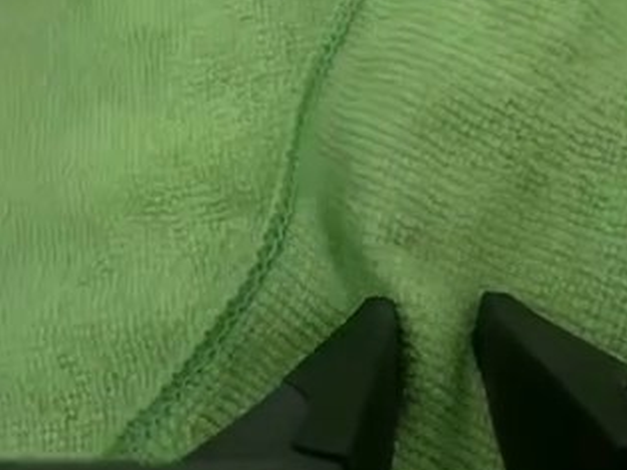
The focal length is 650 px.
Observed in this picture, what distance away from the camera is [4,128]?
0.140 metres

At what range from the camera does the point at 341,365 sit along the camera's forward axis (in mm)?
79

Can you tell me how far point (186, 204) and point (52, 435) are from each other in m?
0.047

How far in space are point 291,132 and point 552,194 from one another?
0.050 m

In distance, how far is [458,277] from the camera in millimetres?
107

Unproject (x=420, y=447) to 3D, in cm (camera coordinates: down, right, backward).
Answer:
(3.4, 1.7, -10.2)

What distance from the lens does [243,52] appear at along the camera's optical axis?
0.435 ft

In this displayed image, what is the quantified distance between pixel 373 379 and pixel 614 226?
5.2 cm

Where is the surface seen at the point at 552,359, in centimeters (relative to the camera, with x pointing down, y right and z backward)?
(1.6, 3.0, -7.8)

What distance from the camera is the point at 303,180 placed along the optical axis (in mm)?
121

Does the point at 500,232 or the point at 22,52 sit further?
the point at 22,52

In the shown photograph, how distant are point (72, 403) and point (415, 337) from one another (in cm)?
6.2

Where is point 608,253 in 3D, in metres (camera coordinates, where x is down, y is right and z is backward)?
(0.003, 0.048, -0.099)

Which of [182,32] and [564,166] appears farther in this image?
[182,32]

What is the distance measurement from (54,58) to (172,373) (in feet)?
0.242

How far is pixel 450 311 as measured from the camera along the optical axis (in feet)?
0.346

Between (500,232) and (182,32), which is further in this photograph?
(182,32)

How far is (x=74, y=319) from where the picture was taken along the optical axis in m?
0.123

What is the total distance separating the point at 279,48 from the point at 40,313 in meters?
0.068

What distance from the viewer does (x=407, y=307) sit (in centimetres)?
10.7

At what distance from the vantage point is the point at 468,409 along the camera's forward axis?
0.101 metres
